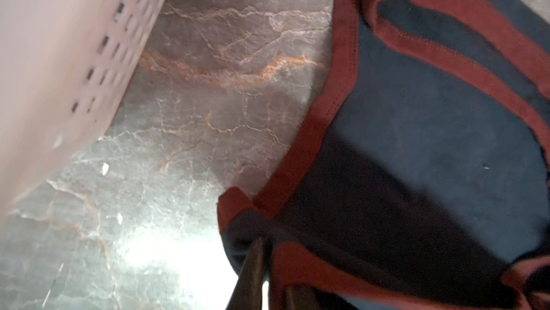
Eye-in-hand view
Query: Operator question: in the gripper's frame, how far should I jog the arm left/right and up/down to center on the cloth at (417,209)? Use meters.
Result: It's 0.100 m to the right and 0.029 m down in the gripper's frame.
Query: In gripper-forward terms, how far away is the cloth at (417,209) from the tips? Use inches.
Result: Roughly 1.8 in ahead of the tips.
